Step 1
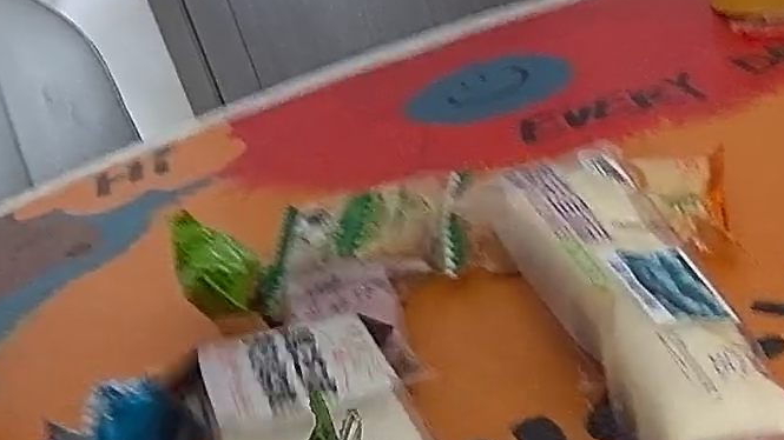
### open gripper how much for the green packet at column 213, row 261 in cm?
My estimate is 2.9 cm.

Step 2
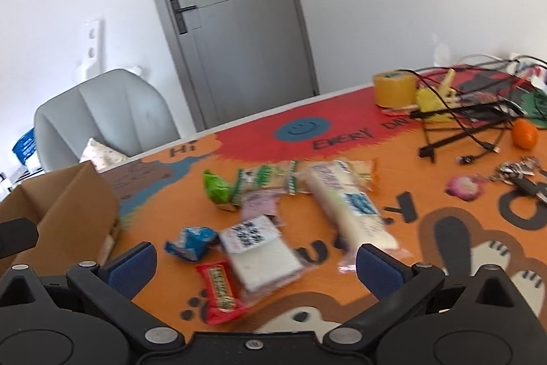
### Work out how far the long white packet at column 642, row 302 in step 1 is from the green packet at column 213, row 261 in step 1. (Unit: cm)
About 16.9 cm apart.

